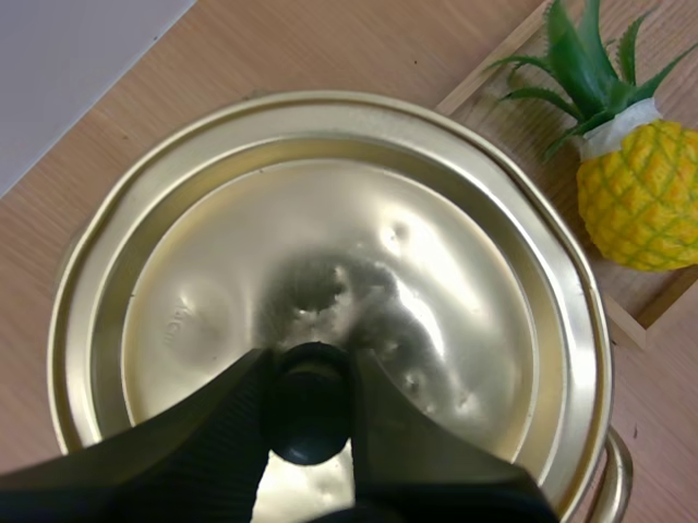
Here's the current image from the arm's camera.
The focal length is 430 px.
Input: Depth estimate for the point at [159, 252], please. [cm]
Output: 13.7 cm
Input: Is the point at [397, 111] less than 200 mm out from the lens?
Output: Yep
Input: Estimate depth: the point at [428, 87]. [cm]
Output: 24.0 cm
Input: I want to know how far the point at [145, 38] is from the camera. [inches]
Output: 9.5 in
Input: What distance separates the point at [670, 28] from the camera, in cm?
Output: 22.8 cm
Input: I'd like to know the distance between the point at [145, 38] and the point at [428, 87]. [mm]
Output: 164 mm
